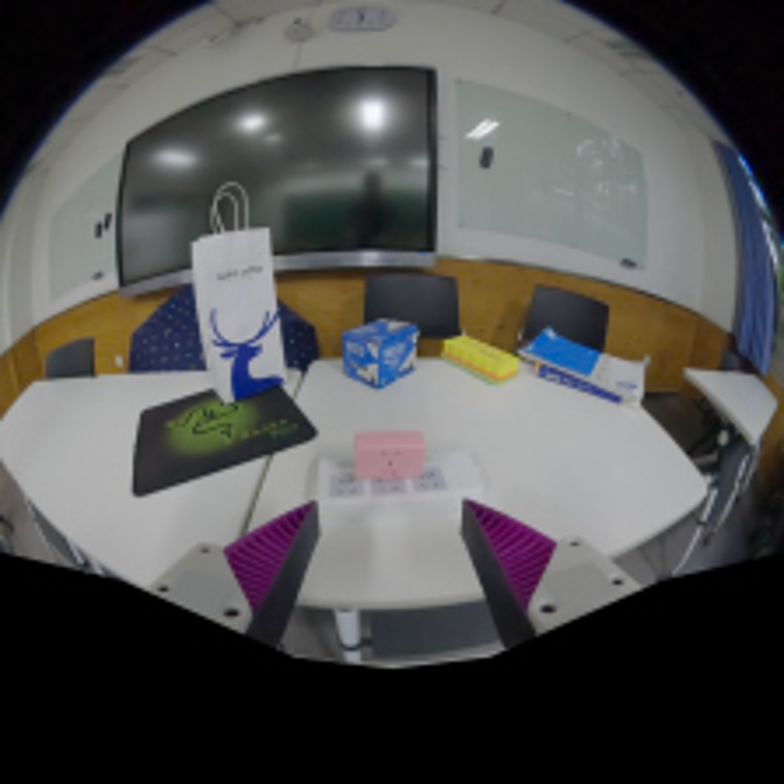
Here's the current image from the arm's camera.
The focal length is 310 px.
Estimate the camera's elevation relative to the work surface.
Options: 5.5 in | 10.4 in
10.4 in
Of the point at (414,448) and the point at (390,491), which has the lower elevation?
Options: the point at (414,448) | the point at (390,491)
the point at (390,491)
